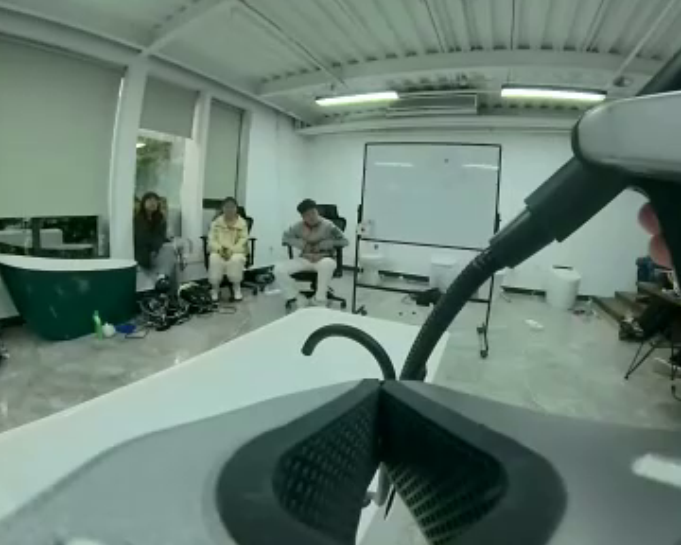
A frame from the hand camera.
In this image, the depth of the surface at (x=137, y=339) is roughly 205 cm.
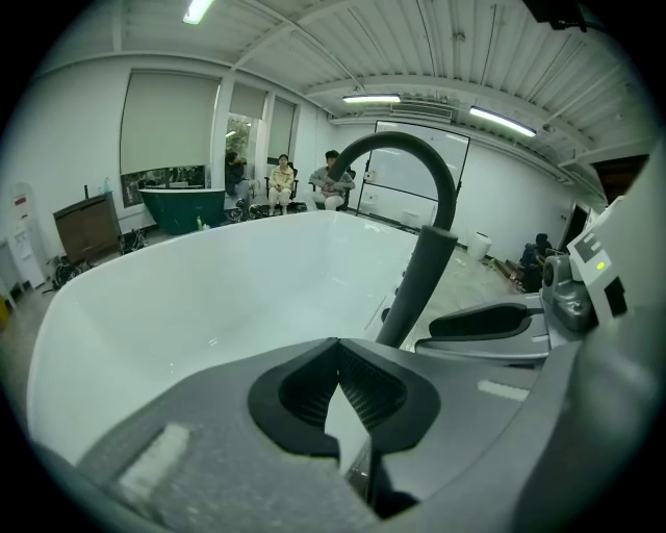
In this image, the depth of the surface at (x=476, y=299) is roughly 136 cm.
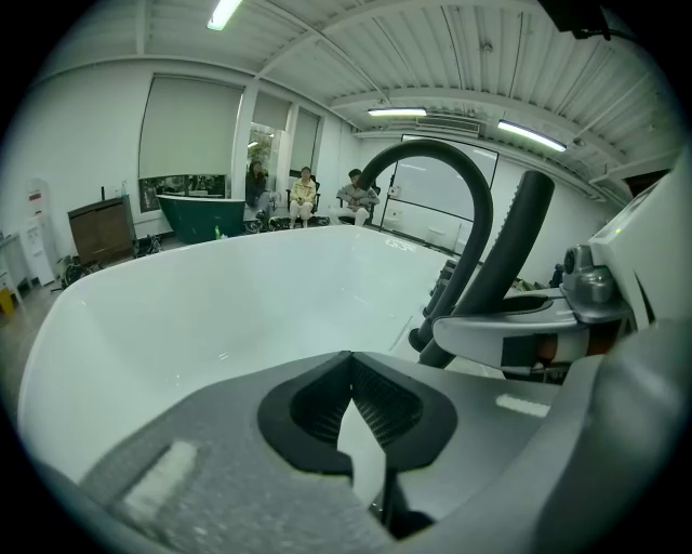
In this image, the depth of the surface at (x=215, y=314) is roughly 52 cm.
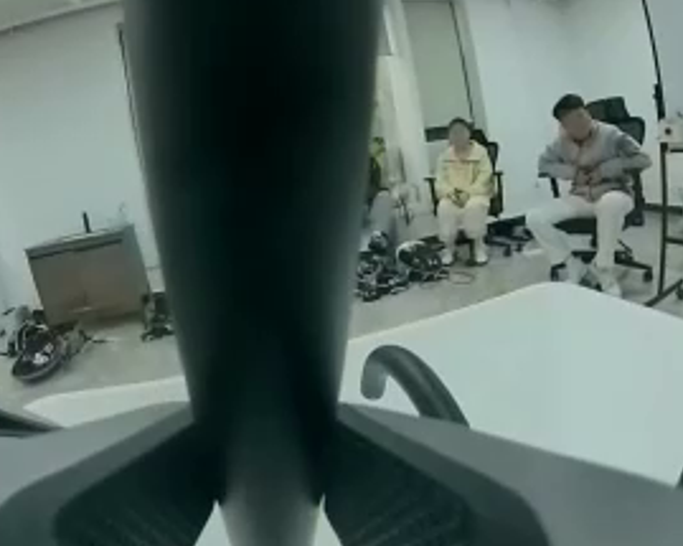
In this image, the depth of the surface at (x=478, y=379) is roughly 100 cm.
